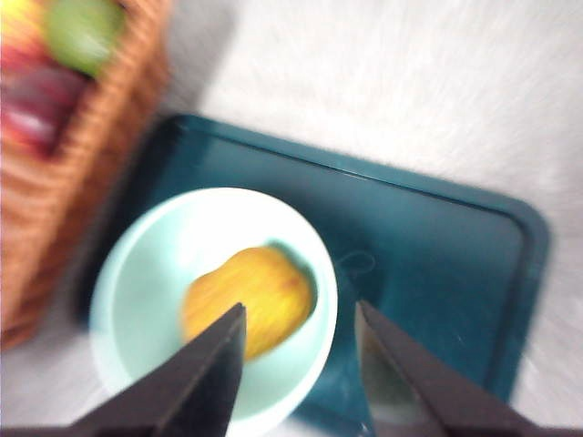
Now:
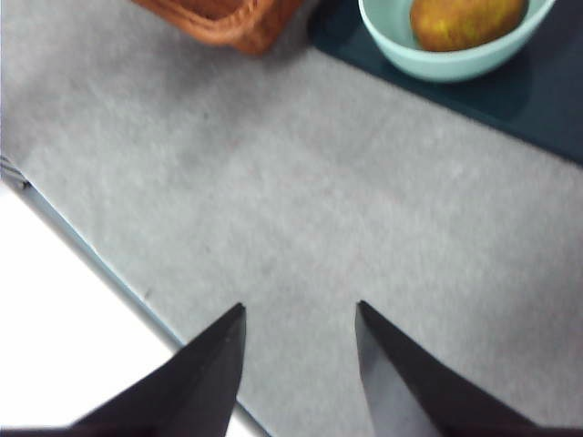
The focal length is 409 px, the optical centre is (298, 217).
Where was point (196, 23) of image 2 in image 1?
out of view
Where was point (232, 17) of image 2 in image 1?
out of view
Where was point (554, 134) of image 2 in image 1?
out of view
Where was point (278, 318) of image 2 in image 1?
out of view
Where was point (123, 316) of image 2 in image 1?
out of view
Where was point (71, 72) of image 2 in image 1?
out of view
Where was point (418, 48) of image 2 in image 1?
hidden
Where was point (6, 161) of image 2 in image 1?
out of view
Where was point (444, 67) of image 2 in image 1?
hidden
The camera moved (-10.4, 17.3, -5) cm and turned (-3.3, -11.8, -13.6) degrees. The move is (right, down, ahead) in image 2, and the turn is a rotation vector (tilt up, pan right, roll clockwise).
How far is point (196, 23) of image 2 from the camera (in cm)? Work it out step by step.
Same point in image 1: out of view, so can't triangulate
Depth ~ 31.1 cm
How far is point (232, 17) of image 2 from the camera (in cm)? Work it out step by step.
Same point in image 1: out of view, so can't triangulate
Depth ~ 29.9 cm
